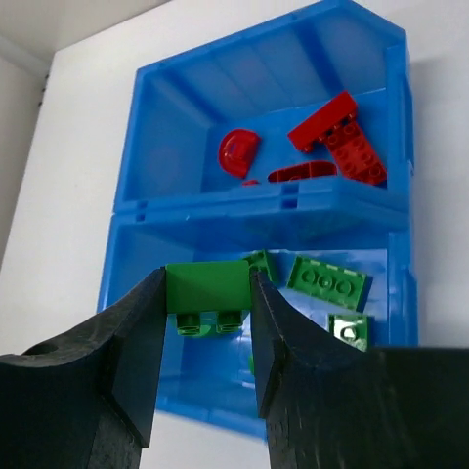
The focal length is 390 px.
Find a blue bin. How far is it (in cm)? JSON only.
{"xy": [261, 78], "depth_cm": 35.9}
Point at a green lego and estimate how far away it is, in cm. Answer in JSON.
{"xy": [337, 285], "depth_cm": 32.0}
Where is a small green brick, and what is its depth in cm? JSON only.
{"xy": [350, 327], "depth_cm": 30.4}
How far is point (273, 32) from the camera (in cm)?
30.3
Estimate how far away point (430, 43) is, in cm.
34.4
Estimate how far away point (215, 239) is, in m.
0.351
